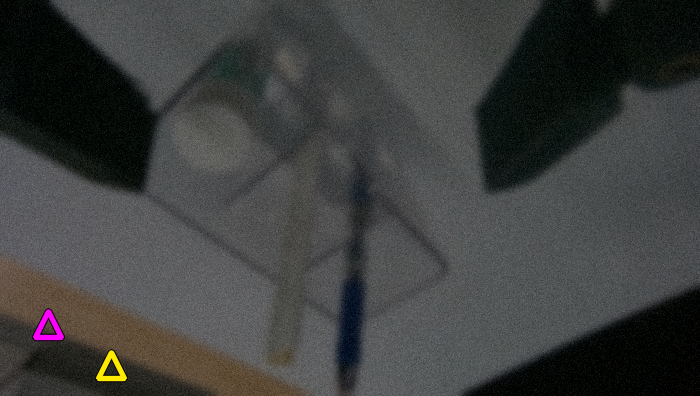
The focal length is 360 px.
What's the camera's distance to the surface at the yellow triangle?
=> 142.9 cm
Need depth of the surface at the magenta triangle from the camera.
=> 33.1 cm
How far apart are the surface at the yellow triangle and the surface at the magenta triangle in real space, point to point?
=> 140.5 cm
